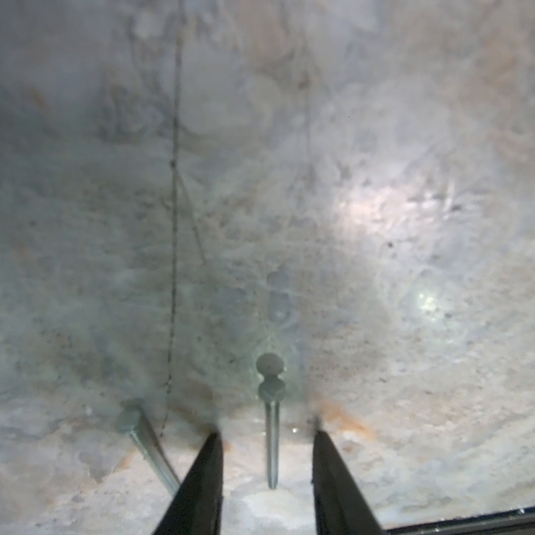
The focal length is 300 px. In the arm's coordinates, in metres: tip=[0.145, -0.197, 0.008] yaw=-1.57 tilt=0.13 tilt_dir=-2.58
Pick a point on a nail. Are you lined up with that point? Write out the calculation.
Nail: at (272, 445)
Where the gripper would land: (266, 441)
Offset right in the image ≈ 0.002 m
Offset up in the image ≈ -0.002 m
Image right, in the arm's axes = (cos(yaw), sin(yaw)) = (cos(-1.57), sin(-1.57)) = (0.001, -1.000)
Image up, in the arm's axes = (-sin(yaw), cos(yaw)) = (1.000, 0.001)
Move = offset right × image right + offset up × image up = 0.002 × (0.001, -1.000) + (-0.002) × (1.000, 0.001) = (-0.002, -0.002) m
Target = tip + move = (0.145, -0.197) + (-0.002, -0.002) = (0.143, -0.199) m
Length of the move = √((-0.002)² + (-0.002)²) = 0.003 m
Lined up (within 0.02 m)? 0.003 < 0.02, so yes
